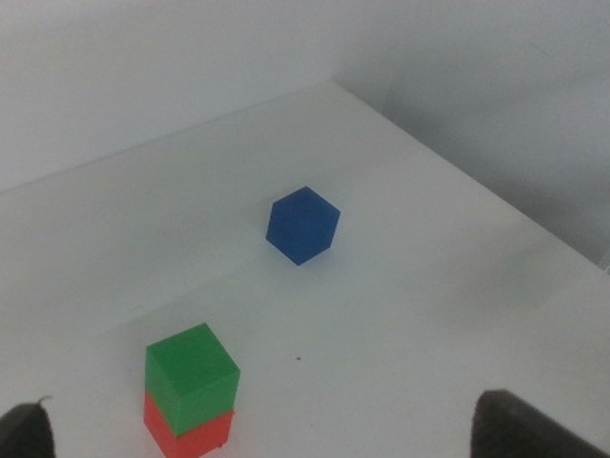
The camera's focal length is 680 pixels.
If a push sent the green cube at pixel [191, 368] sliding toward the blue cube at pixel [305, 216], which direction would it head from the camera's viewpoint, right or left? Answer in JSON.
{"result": "right"}
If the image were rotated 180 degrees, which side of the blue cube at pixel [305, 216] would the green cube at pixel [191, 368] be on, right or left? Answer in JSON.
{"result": "right"}
